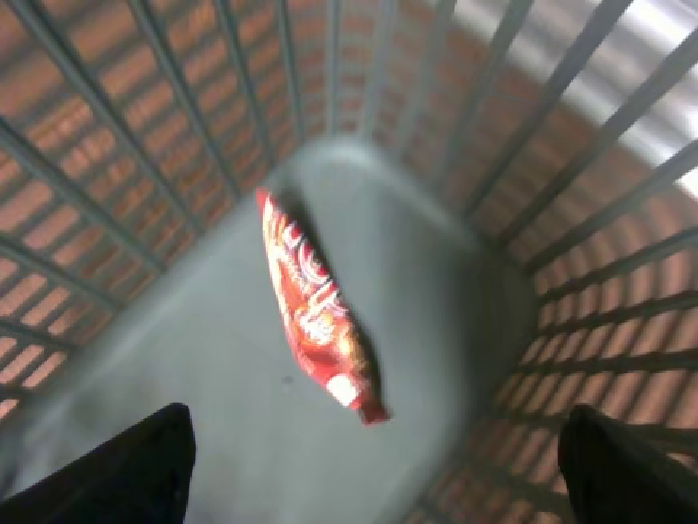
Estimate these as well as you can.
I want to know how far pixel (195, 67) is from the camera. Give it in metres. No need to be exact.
0.24 m
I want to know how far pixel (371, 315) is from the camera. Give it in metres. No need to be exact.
0.34 m
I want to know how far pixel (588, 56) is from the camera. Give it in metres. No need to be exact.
0.20 m
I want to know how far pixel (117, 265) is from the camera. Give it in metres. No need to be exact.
0.29 m
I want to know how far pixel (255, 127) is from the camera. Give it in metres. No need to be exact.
0.31 m
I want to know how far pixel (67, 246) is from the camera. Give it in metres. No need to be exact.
0.25 m
